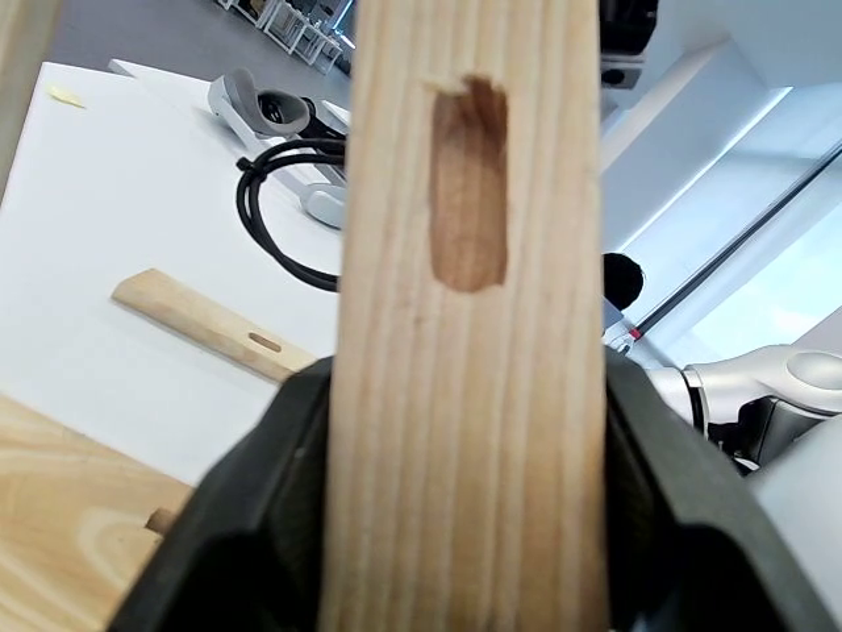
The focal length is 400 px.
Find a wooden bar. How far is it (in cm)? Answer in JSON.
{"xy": [469, 418], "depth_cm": 6.1}
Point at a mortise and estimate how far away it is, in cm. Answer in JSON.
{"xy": [258, 339], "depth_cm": 34.5}
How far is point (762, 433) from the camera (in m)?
0.284
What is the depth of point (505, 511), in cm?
6.0
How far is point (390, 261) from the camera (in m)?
0.065
